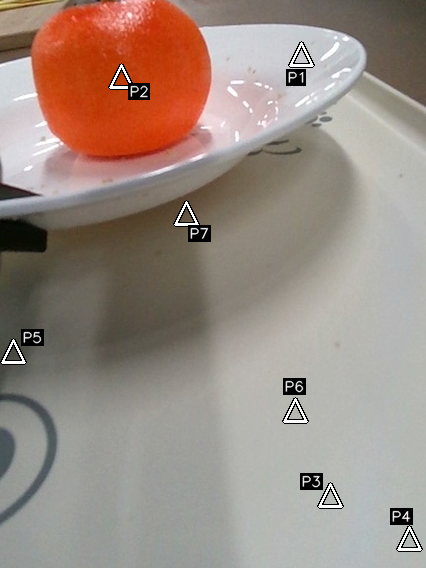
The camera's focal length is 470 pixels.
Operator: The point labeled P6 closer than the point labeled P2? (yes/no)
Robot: Yes.
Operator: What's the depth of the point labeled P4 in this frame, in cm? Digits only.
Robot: 8.5
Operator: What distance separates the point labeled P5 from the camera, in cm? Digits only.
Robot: 12.6
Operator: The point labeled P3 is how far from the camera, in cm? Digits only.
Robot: 9.2
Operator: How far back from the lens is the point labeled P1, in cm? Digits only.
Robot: 21.3
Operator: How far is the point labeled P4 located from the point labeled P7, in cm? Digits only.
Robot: 12.3
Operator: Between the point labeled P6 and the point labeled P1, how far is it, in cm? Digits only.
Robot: 17.4
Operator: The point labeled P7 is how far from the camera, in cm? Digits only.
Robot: 17.5
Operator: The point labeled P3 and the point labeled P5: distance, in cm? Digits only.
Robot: 8.7
